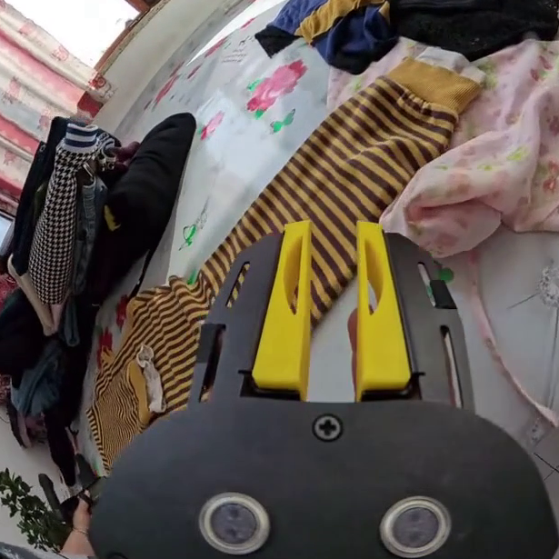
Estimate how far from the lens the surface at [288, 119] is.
Approximately 36.8 centimeters
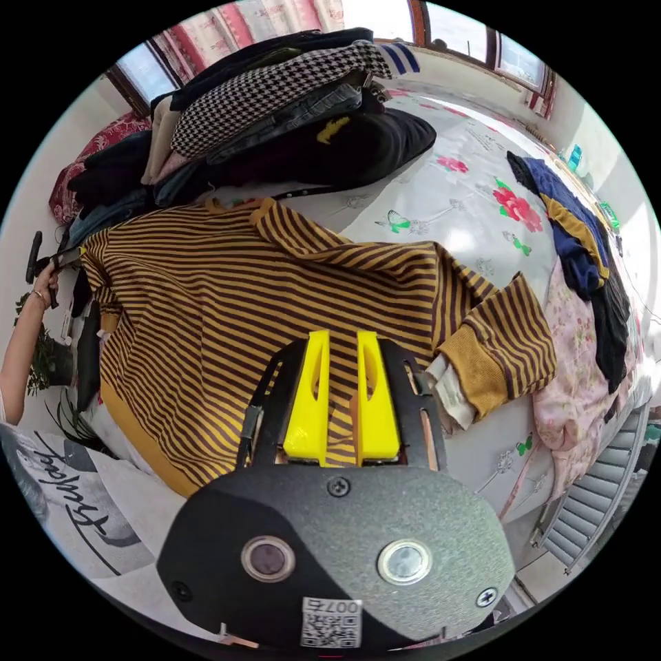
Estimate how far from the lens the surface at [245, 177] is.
Approximately 30.7 centimeters
